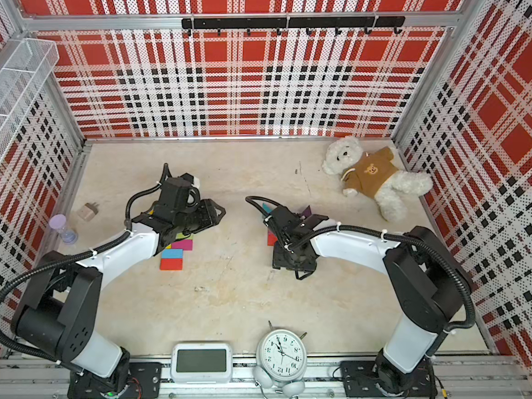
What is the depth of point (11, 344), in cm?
45.1
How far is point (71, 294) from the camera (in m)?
0.450
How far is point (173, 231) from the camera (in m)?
0.694
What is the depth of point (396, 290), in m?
0.500
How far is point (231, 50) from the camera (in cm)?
101.0
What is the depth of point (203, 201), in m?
0.801
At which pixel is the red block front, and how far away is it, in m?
(165, 264), 0.915 m
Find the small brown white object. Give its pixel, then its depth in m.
(88, 211), 1.015 m
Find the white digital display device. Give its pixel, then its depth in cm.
(212, 363), 72.9 cm
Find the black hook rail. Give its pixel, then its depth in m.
(188, 24), 0.899 m
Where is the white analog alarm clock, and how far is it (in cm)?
(281, 353), 74.6 cm
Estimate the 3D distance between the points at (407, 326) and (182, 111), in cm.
92.1
